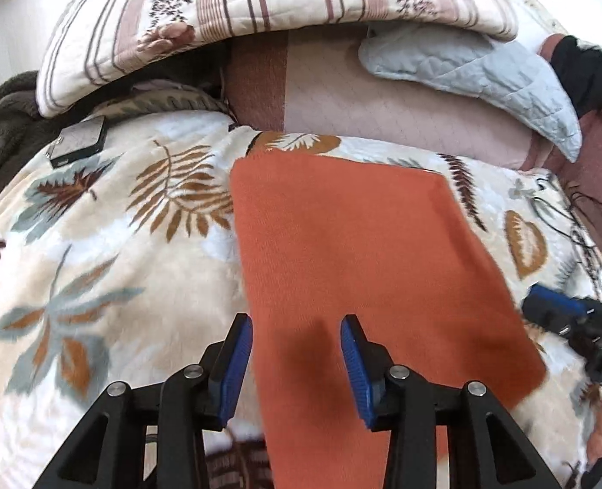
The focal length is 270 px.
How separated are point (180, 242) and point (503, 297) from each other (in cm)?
28.6

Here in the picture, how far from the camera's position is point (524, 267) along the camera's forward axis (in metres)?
0.28

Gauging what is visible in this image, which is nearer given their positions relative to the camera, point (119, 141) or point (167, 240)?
point (167, 240)

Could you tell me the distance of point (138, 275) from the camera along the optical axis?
0.19m

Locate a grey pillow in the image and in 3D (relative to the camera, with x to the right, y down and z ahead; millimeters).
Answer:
[480, 73], at (291, -279, 294)

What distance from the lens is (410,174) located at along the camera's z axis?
0.26m

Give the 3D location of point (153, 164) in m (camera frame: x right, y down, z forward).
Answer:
(-0.173, -0.095, 0.271)

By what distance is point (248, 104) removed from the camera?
387 mm

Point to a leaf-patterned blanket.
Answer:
(97, 256)

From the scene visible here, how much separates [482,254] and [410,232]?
76mm

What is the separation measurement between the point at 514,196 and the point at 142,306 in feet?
1.96

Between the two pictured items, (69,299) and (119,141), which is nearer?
(69,299)

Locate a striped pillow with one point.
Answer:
(223, 8)

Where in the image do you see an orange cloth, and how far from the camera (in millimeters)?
(358,264), 189 millimeters

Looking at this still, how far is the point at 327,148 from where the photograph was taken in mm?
364

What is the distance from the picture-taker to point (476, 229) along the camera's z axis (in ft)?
0.99

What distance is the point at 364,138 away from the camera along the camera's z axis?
0.42 metres

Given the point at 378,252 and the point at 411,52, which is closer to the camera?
the point at 378,252

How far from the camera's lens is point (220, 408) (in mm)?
64

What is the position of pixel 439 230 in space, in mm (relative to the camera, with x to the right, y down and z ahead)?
(125, -13, 218)

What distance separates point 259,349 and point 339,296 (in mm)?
61
